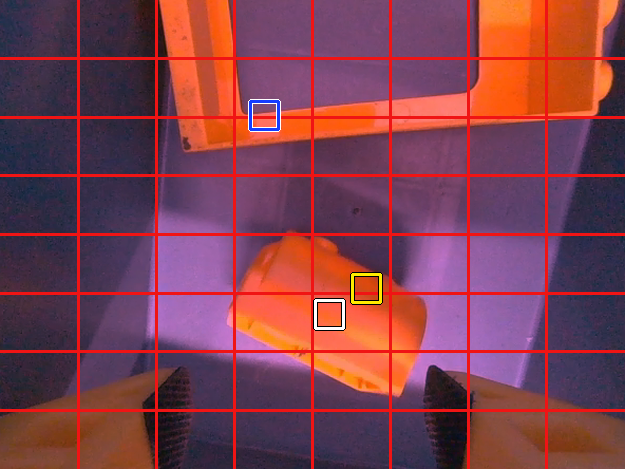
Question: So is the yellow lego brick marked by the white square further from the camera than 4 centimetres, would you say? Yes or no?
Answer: Yes

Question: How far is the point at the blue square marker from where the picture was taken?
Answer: 12.4 centimetres

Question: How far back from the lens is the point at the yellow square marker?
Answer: 11.1 centimetres

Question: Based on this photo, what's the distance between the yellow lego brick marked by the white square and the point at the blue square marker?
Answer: 6.2 centimetres

